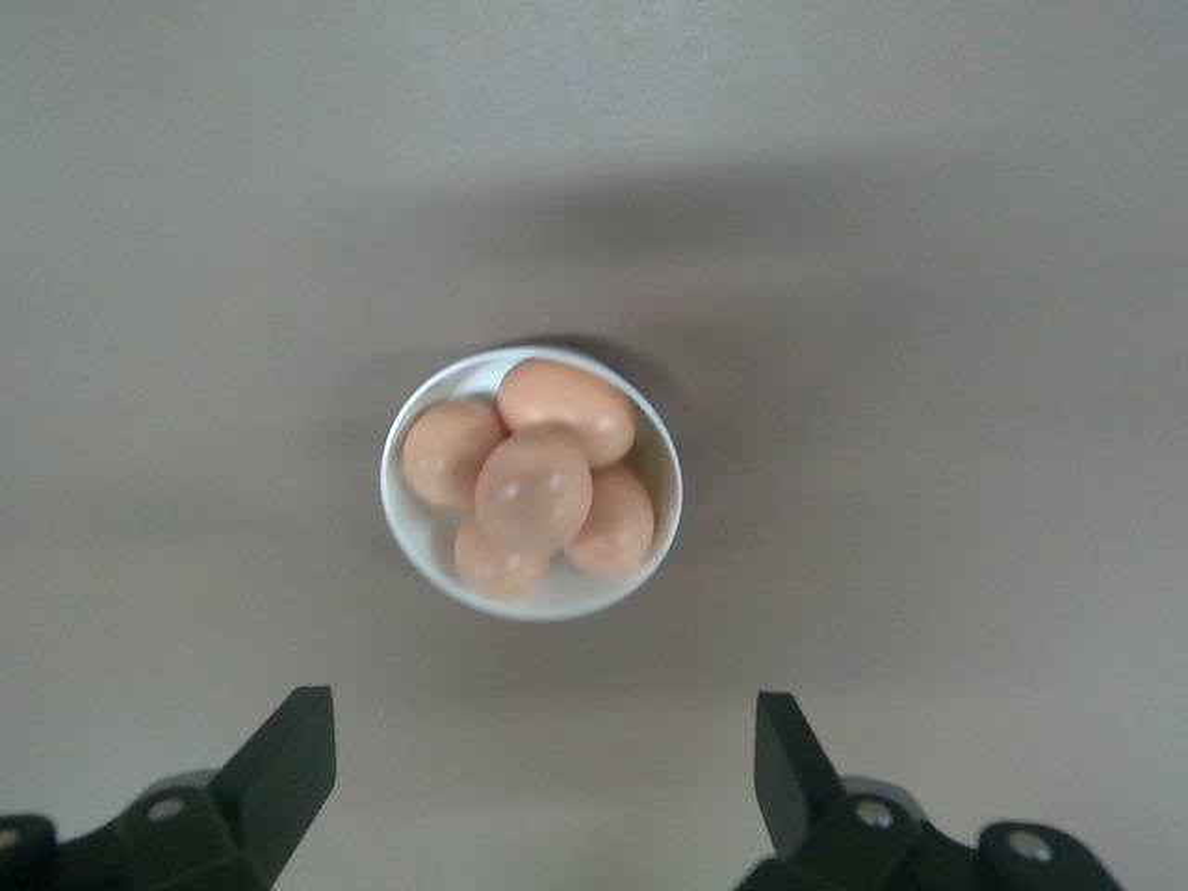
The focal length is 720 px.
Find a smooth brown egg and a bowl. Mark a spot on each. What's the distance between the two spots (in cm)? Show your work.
Smooth brown egg: pixel (492, 567), depth ≈ 29.2 cm
Bowl: pixel (422, 529), depth ≈ 30.6 cm
Difference in the image plane ≈ 3.5 cm
Depth difference = 30.6 - 29.2 = 1.4 cm
Distance = √(difference in the image plane² + depth difference²) = √(3.5² + 1.4²) = 3.8 cm
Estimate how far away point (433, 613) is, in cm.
37.0
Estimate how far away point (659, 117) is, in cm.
27.0
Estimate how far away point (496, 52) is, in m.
0.263
